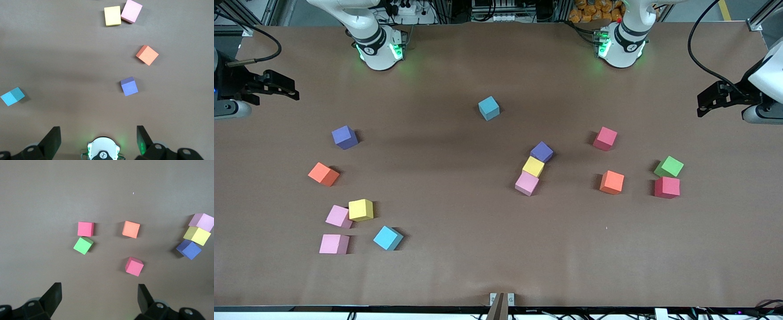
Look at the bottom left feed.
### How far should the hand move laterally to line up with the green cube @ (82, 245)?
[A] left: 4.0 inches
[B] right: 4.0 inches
A

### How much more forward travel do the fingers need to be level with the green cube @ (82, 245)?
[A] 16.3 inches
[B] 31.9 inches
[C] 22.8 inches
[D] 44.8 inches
A

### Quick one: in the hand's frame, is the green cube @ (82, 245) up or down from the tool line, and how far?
Up: 0.3 inches.

